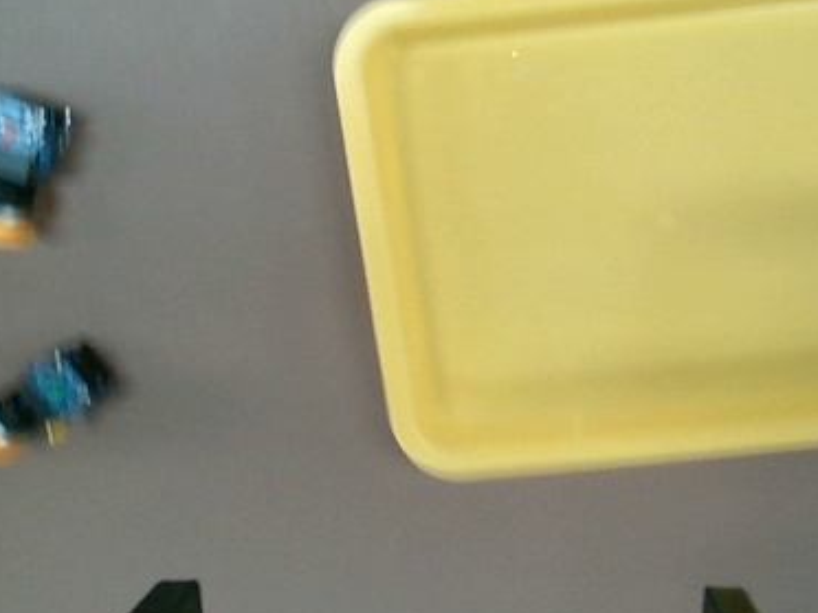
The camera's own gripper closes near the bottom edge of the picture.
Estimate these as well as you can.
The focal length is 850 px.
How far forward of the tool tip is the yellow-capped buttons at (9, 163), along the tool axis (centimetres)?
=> 30 centimetres
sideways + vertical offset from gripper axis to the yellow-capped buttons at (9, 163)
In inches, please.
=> Left by 10 inches, up by 4 inches
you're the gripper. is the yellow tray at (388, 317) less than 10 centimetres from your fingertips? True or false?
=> False
